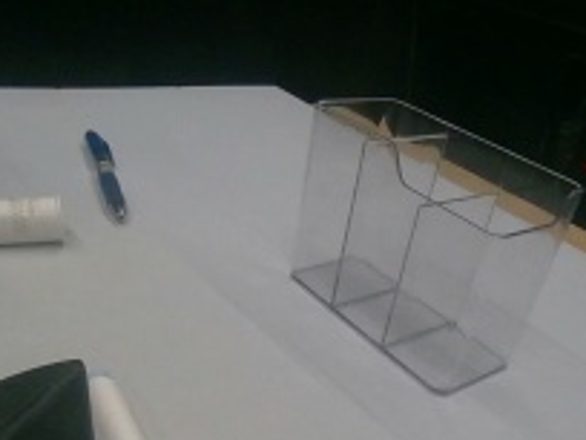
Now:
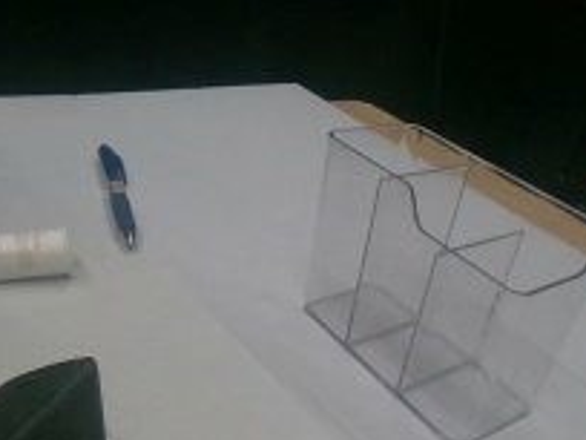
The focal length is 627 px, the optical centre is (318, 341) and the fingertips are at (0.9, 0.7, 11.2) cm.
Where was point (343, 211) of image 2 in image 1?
[328, 178]
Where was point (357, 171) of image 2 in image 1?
[342, 139]
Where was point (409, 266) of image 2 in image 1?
[389, 238]
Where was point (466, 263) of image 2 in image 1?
[448, 212]
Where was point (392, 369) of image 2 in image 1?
[375, 327]
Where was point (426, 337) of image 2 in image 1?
[406, 302]
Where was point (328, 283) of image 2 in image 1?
[313, 253]
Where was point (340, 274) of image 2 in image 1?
[324, 246]
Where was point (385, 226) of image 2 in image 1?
[366, 198]
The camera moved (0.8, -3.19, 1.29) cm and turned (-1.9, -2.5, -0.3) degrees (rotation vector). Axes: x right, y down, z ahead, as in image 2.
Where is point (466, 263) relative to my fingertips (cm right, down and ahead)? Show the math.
Match in image 1: (448, 212)
Lens distortion: small
Without the rotation = (448, 212) rotated by (1.9, 2.5, 0.3) degrees = (479, 190)
Disparity in y = 190 - 263 = -73 px
Pixels from centre = 190 - 341 = -151 px
Depth = (focal length × move down - pixels from centre × move ahead) / disparity = (627 × (-3.19) - (-151) × 1.29) / (-73) = (-2000.13 - (-194.79)) / (-73) = -1805.34 / (-73) = 24.7 cm
Right of the camera = (x - centre x) × depth / focal length = (466 - 318) × 24.7 / 627 = 5.8 cm
Down from the camera = (y - centre y) × depth / focal length = (263 - 341) × 24.7 / 627 = -3.1 cm
From the fingertips = (right, down, depth) - fingertips = (5.8, -3.1, 24.7) - (0.9, 0.7, 11.2) = (4.9, -3.8, 13.5) cm
Would the fingertips close on that exact spot? no
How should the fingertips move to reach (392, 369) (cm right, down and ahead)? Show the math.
Match in image 1: (375, 327)
Lens distortion: small
Without the rotation = (375, 327) rotated by (1.9, 2.5, 0.3) degrees = (403, 306)
Disparity in y = 306 - 369 = -63 px
Pixels from centre = 306 - 341 = -35 px
Depth = (focal length × move down - pixels from centre × move ahead) / disparity = (627 × (-3.19) - (-35) × 1.29) / (-63) = (-2000.13 - (-45.15)) / (-63) = -1954.98 / (-63) = 31.0 cm
Right of the camera = (x - centre x) × depth / focal length = (392 - 318) × 31.0 / 627 = 3.7 cm
Down from the camera = (y - centre y) × depth / focal length = (369 - 341) × 31.0 / 627 = 1.4 cm
From the fingertips = (right, down, depth) - fingertips = (3.7, 1.4, 31.0) - (0.9, 0.7, 11.2) = (2.8, 0.7, 19.8) cm
Would the fingertips close on that exact spot? no
